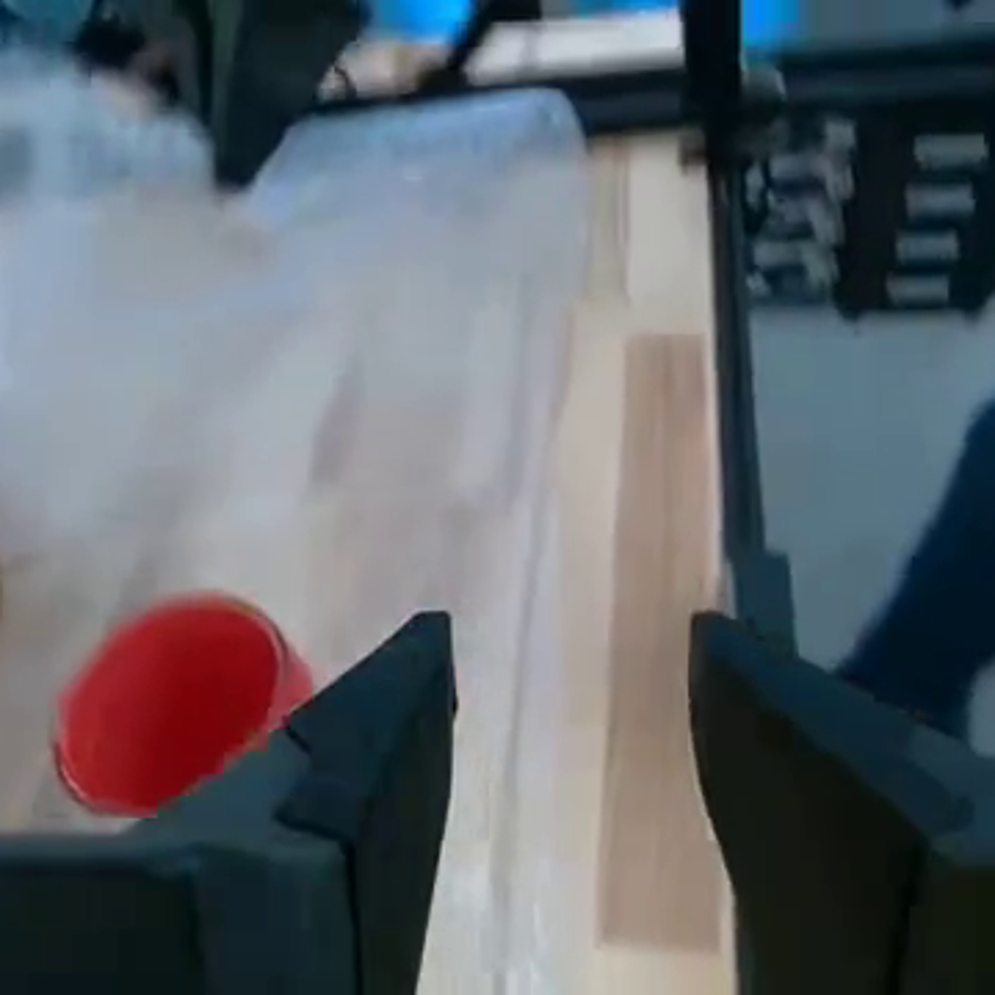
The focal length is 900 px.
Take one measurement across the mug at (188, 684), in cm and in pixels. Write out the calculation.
Real size ≈ 9.1 cm
Edges: (61, 778), (273, 623)
Size in the image = √((273 - 61)² + (778 - 623)²) = 263 px
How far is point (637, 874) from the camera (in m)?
0.355
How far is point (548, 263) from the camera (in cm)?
58.7
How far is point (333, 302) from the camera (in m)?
0.598
